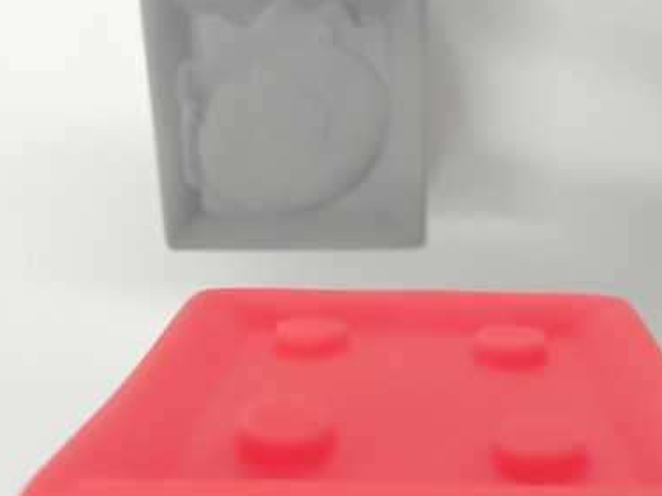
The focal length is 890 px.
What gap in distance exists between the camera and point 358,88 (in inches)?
7.07

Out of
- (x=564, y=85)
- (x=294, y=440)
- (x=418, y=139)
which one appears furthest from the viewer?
(x=564, y=85)

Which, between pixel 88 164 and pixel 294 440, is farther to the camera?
pixel 88 164

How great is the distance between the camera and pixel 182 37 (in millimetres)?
180

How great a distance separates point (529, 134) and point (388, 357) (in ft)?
0.492

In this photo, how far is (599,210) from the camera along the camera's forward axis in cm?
22.9

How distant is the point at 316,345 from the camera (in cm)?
9.0

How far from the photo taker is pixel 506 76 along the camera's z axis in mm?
224

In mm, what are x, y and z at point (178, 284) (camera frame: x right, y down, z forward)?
(-41, 10, 245)

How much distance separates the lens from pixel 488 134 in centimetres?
22.8

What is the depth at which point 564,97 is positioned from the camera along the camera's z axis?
0.735 feet

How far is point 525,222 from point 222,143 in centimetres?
8.8

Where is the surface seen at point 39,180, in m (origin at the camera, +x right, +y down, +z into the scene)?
(-0.075, -0.017, 0.242)

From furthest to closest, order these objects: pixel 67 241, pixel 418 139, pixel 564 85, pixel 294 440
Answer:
1. pixel 67 241
2. pixel 564 85
3. pixel 418 139
4. pixel 294 440

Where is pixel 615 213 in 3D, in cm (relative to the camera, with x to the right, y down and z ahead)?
(7.4, -0.9, 22.9)

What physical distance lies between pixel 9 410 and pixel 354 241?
12.8 centimetres

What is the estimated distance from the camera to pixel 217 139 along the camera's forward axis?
183 mm

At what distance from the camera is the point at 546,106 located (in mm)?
225

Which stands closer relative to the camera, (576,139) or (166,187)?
(166,187)

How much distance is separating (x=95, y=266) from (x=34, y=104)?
1.71 inches

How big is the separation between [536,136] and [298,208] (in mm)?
75

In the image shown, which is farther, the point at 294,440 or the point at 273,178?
the point at 273,178

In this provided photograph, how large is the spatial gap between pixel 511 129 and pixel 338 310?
0.141 meters
